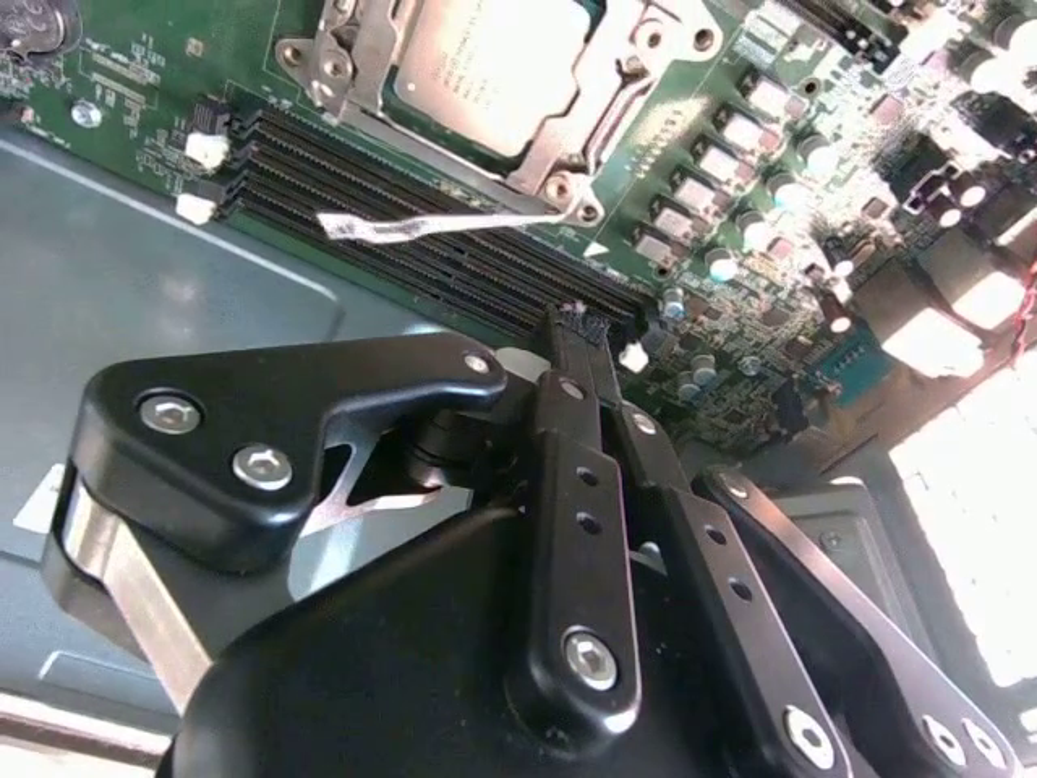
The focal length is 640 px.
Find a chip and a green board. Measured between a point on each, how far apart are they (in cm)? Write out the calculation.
Chip: at (488, 67), depth ≈ 16.4 cm
Green board: at (148, 114), depth ≈ 18.9 cm
Offset in the image plane ≈ 10.3 cm
Depth offset = 18.9 − 16.4 = 2.5 cm
Distance = √(offset in the image plane² + depth offset²) = √(10.3² + 2.5²) = 10.6 cm
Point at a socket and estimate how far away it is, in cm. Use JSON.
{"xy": [571, 198], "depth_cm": 18.8}
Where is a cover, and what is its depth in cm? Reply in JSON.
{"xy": [631, 89], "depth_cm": 16.8}
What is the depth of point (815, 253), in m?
0.201
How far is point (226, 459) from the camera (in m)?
0.071
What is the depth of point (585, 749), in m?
0.060
